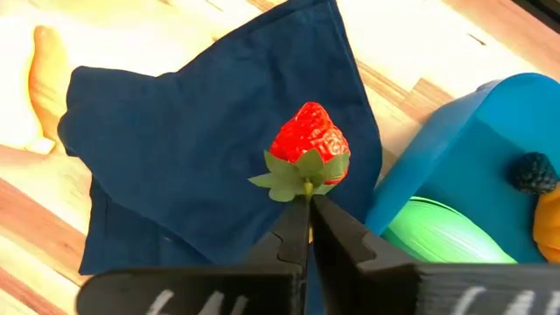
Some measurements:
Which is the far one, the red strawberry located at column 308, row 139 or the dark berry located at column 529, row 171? the dark berry
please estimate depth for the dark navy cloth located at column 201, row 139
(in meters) roughly 0.183 meters
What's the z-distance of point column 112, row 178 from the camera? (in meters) roughly 0.175 meters
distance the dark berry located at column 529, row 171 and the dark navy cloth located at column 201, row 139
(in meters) roughly 0.214 meters
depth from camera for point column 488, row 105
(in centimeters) roughly 18.9 centimeters
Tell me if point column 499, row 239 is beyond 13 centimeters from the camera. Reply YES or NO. YES
